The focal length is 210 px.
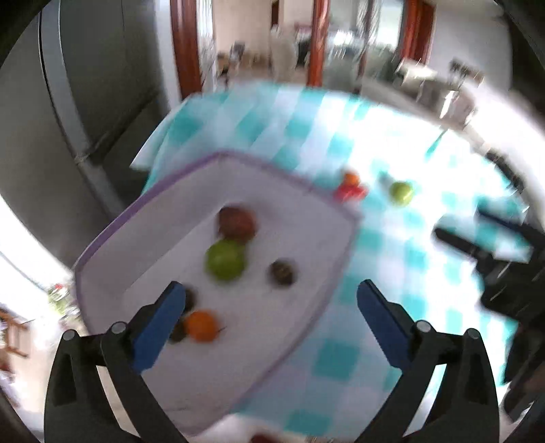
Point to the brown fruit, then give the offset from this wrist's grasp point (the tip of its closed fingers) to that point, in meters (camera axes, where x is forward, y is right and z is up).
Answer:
(237, 222), offset (0.194, -0.053, 0.040)

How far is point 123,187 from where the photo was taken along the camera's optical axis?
493mm

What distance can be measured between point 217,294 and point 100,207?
0.48m

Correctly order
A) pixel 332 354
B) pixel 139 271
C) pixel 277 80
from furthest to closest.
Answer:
pixel 277 80 → pixel 139 271 → pixel 332 354

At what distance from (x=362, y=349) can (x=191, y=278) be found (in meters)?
0.29

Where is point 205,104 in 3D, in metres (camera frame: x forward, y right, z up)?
(0.302, -0.112, 0.207)

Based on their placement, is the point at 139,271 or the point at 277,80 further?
the point at 277,80

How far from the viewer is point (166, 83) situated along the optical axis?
0.80 metres

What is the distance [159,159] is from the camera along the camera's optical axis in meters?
0.29

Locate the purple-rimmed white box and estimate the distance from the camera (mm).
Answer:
(153, 239), 300 mm

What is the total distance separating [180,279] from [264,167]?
22.5cm

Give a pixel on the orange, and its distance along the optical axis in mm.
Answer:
(201, 325), 235 mm

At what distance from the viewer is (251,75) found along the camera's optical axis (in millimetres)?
3510

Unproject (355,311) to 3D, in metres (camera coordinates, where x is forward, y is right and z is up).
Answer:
(0.286, 0.129, -0.133)

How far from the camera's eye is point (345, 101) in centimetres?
43.0

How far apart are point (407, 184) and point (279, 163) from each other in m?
0.31

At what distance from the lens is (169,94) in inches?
33.64

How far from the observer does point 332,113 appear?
44.8 cm

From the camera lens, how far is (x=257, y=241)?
361 millimetres

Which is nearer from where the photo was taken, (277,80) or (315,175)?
(315,175)
